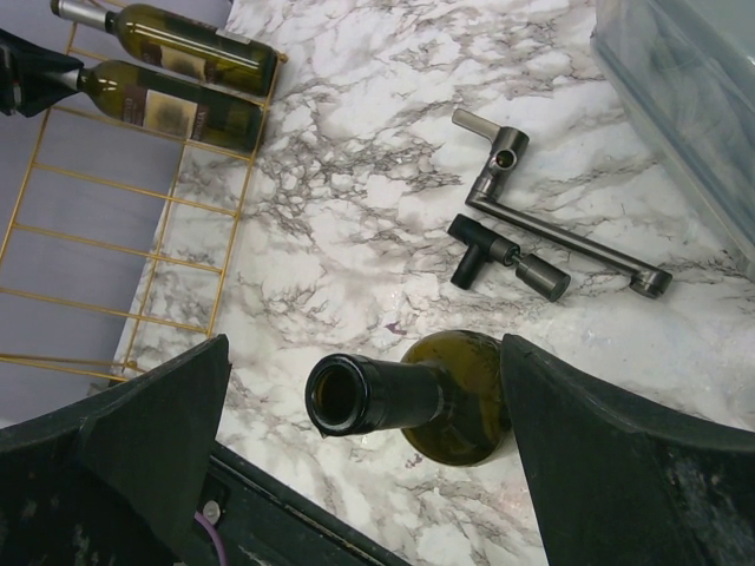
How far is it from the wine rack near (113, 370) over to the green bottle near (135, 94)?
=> Approximately 44.7 centimeters
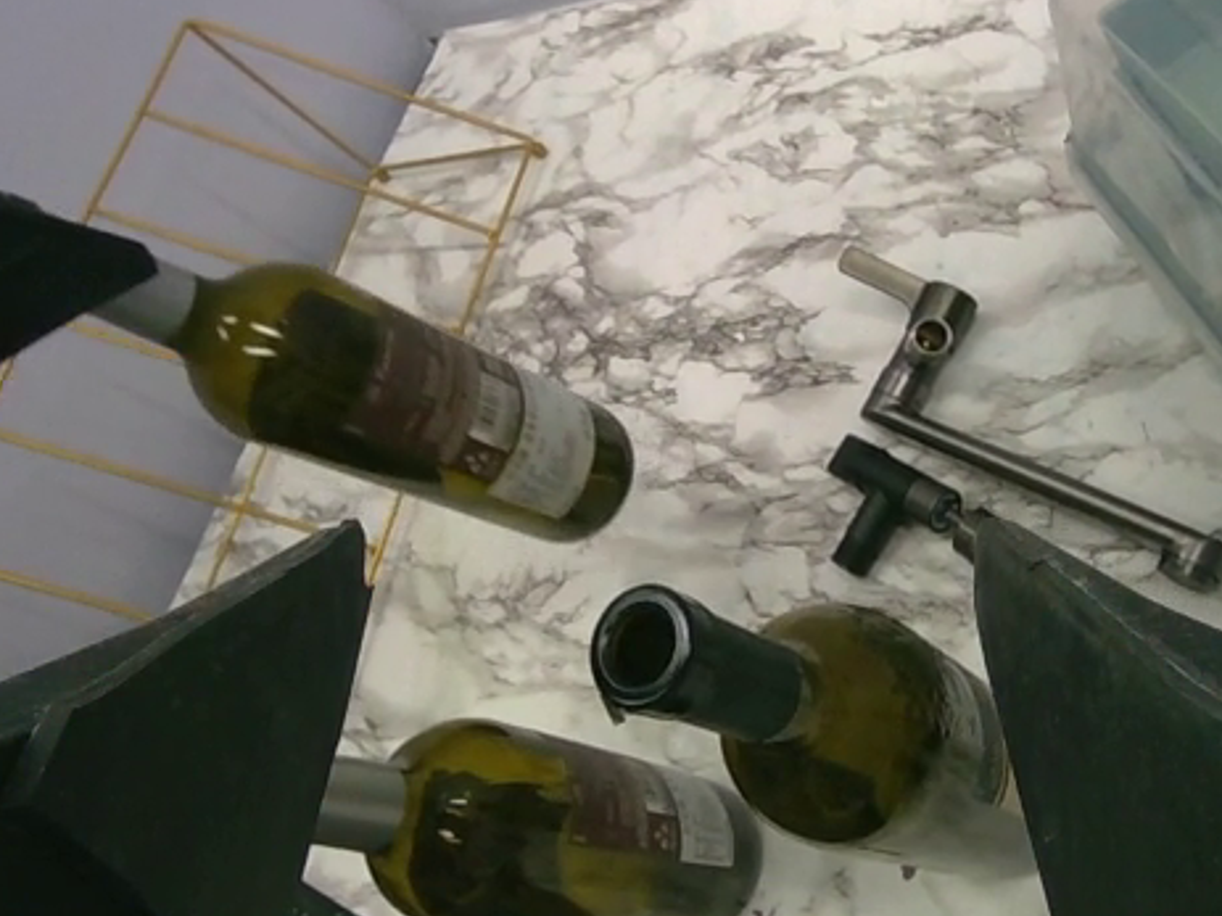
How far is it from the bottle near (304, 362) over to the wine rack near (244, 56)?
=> Approximately 63.2 centimeters
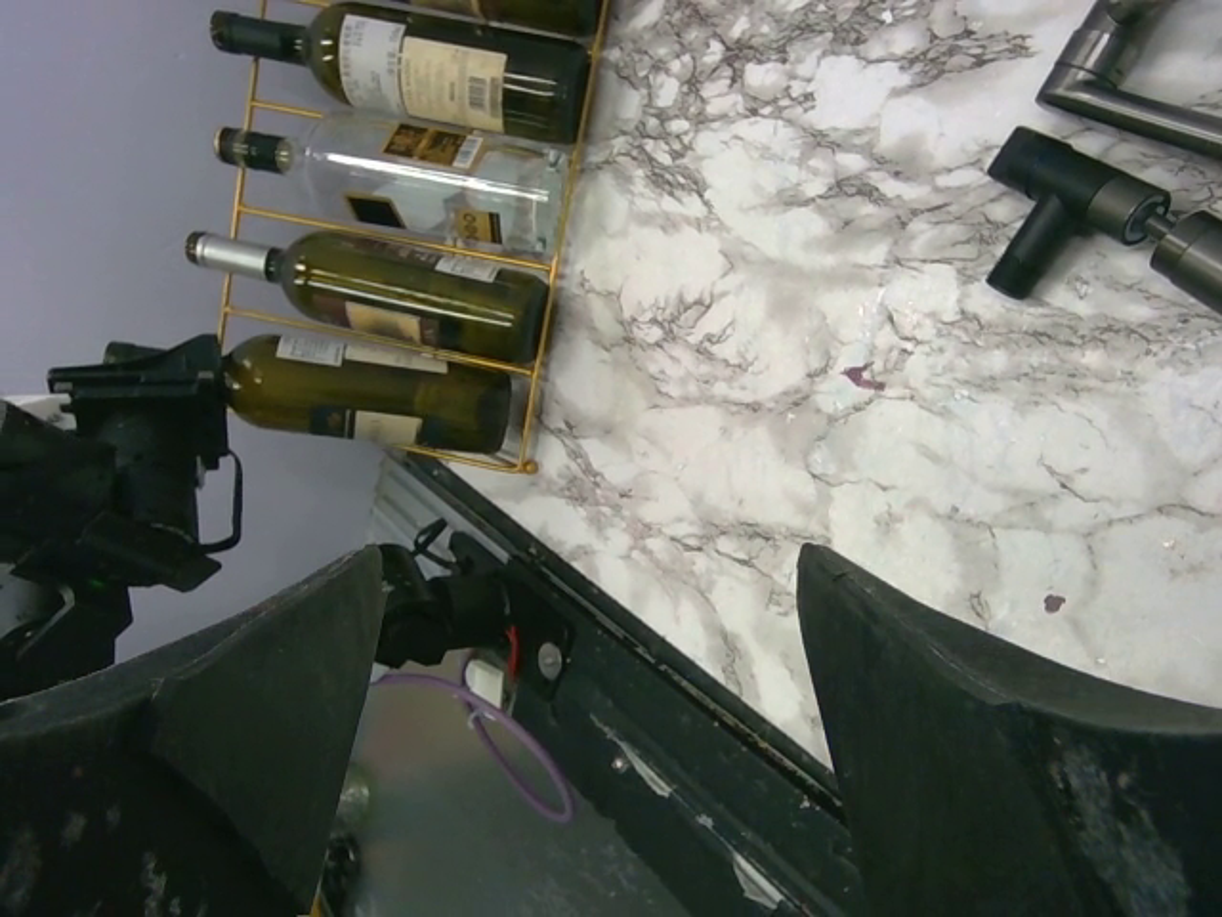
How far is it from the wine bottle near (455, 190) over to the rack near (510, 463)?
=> Approximately 22.8 centimeters
